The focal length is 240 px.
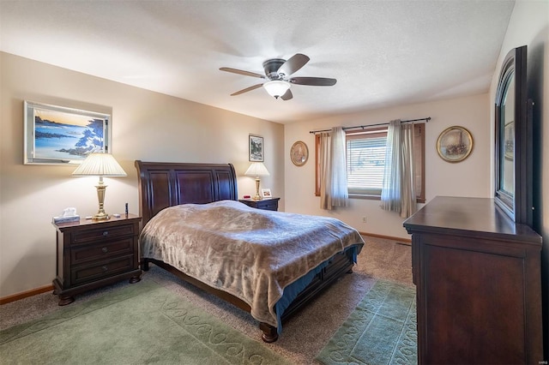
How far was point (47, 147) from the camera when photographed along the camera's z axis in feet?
8.80

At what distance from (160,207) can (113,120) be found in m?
1.32

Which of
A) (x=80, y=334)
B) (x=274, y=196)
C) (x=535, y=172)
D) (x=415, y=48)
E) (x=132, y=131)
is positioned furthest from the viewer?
(x=274, y=196)

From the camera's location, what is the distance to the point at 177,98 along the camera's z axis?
3910mm

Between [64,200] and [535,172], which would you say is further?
[64,200]

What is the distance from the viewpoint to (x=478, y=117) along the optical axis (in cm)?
380

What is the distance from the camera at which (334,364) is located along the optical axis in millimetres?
1631

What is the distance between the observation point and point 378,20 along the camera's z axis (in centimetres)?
197

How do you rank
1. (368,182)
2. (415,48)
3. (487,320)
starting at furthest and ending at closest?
(368,182)
(415,48)
(487,320)

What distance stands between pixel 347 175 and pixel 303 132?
149cm

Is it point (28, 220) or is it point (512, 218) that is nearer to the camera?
point (512, 218)

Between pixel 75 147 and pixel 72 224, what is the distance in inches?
37.5

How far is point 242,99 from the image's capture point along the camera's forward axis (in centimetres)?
402

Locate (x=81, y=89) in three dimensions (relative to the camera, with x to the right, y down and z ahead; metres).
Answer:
(-2.35, -1.14, 2.95)

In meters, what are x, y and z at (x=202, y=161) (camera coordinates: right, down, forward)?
(-1.28, -0.37, 4.26)

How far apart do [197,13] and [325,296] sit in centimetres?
281

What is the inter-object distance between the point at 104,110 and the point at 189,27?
1.87 m

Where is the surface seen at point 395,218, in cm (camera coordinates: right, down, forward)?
(229, 69, 456)

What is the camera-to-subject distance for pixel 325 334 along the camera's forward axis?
193 cm

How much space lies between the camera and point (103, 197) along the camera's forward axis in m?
2.80

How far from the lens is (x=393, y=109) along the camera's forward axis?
454 centimetres

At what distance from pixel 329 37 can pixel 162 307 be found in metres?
3.00

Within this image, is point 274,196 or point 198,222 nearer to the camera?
point 198,222
